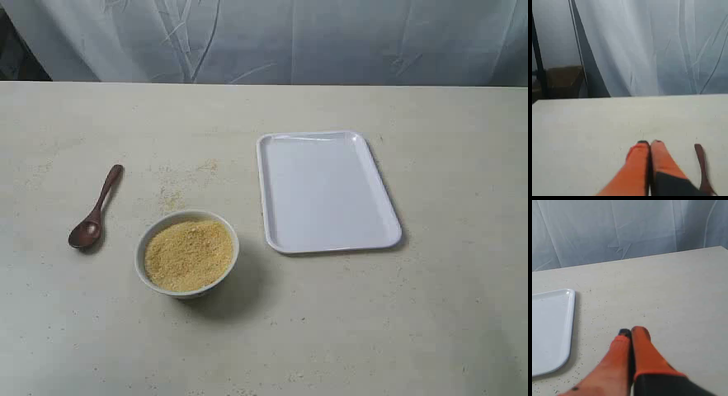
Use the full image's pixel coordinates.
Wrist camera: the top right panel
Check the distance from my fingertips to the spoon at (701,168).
My estimate: 312 millimetres.

